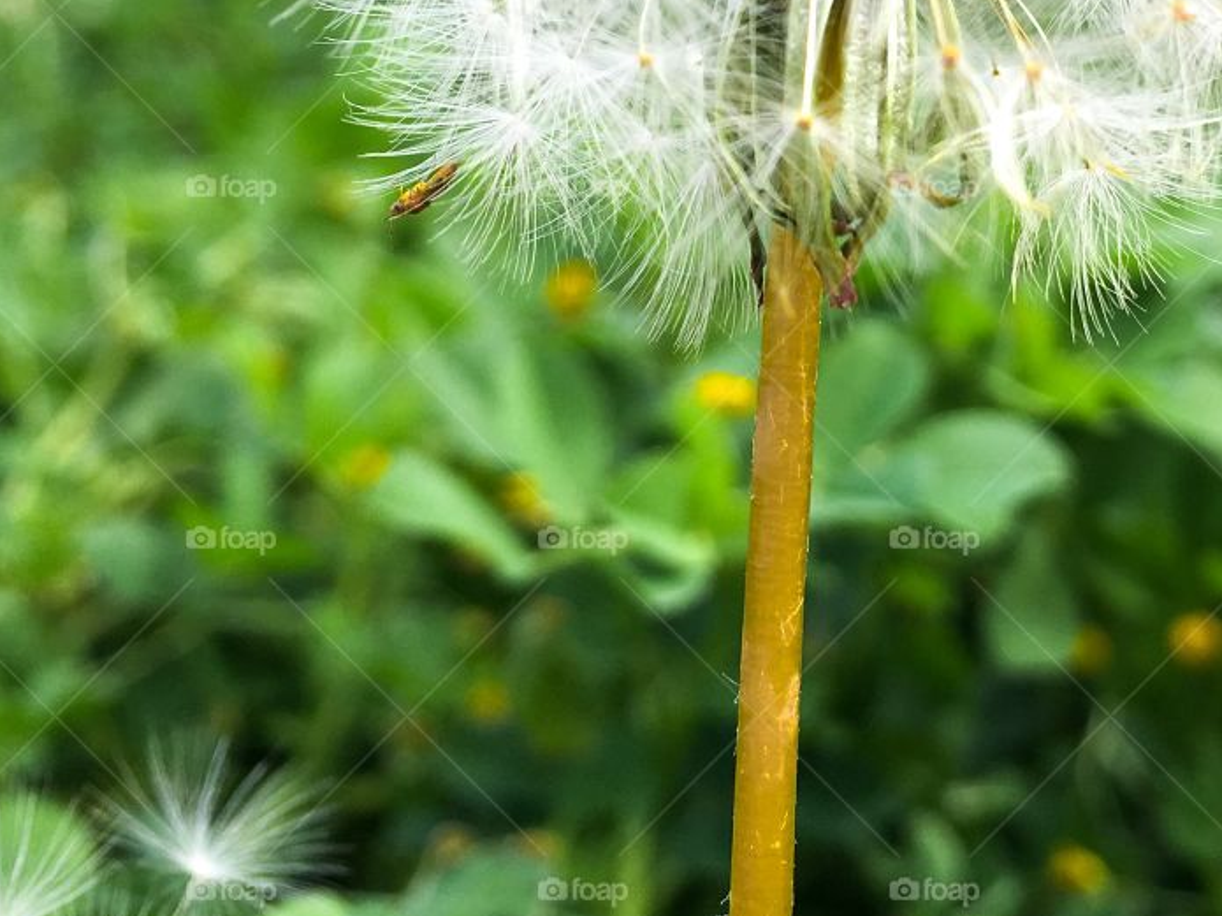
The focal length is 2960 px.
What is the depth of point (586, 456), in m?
0.284
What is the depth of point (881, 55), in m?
0.191
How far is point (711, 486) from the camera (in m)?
0.274
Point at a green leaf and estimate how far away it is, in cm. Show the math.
Pixel: (976, 472)
Endpoints: (881, 479), (1069, 465)
Size in pixels = √((1069 - 881)² + (479 - 465)²) = 189 px
True size ≈ 1.7 cm
Depth = focal length × true size / size in pixels = 2960 × 1.7 / 189 = 26.6 cm
